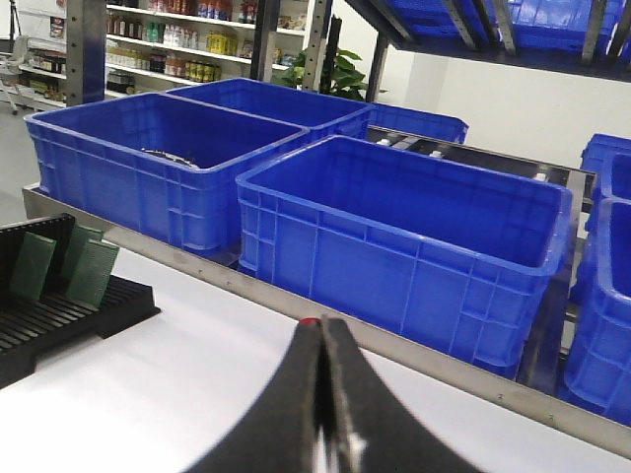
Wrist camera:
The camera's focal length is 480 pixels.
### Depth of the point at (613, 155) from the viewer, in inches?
The point at (613, 155) sits about 38.0 in away.

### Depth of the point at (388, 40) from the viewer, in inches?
The point at (388, 40) sits about 92.0 in away.

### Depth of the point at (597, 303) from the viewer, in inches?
The point at (597, 303) sits about 20.3 in away.

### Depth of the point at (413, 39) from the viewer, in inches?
The point at (413, 39) sits about 94.1 in away.

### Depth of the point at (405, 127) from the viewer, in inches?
The point at (405, 127) sits about 89.1 in away.

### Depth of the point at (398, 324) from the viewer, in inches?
The point at (398, 324) sits about 24.9 in away.

